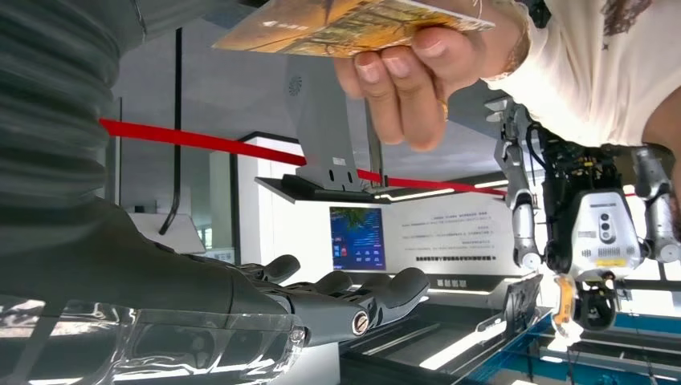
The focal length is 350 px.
The distance between the lens and the surface at (566, 314) is 5.2 ft.
The estimated depth of the surface at (586, 204) from the camera is 5.0 ft.
The straight-line distance between the surface at (586, 204) and the surface at (566, 314) is 1.7 ft.
Of the surface at (609, 248) and the surface at (454, 107), the one nearer the lens is the surface at (609, 248).
The camera is separated from the surface at (515, 139) by 5.7 ft.
